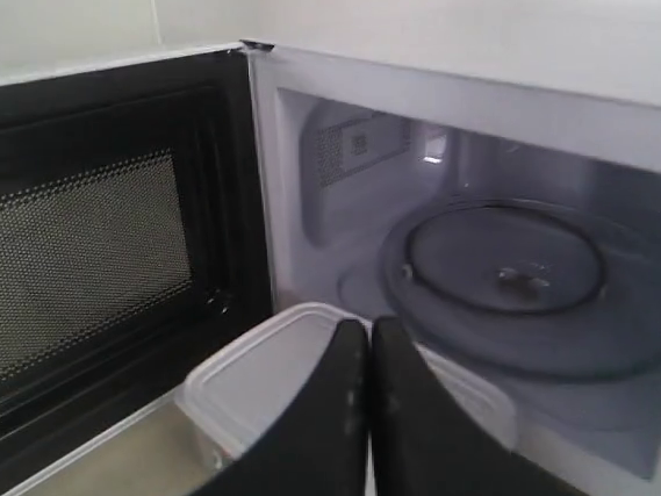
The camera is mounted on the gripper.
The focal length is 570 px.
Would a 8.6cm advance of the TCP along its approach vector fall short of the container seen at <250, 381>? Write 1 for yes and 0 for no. 1
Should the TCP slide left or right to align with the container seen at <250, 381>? To line up with the container seen at <250, 381>, the gripper must shift left.
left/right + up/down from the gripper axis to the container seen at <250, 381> In the gripper's own frame, pointing the fingers straight at the container seen at <250, 381> calls for a shift of 7.2cm to the left and 15.7cm down.
